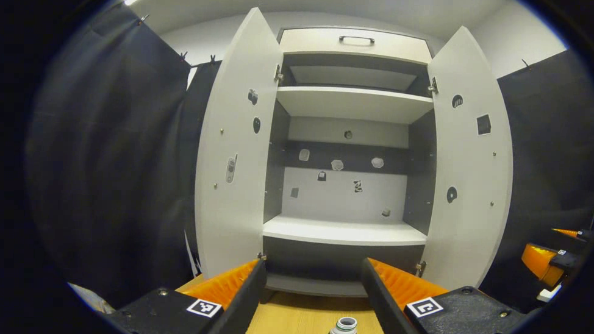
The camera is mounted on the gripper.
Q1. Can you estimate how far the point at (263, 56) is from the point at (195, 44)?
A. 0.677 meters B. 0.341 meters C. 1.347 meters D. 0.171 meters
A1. C

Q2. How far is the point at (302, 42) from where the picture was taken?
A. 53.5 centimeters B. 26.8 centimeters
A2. A

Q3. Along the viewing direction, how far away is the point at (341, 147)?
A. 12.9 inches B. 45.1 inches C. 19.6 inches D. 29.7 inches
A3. D

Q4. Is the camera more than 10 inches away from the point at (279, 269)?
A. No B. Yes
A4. B

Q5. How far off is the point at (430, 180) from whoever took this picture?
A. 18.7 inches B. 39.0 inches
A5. A

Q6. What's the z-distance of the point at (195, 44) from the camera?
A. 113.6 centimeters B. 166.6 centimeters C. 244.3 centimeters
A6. A

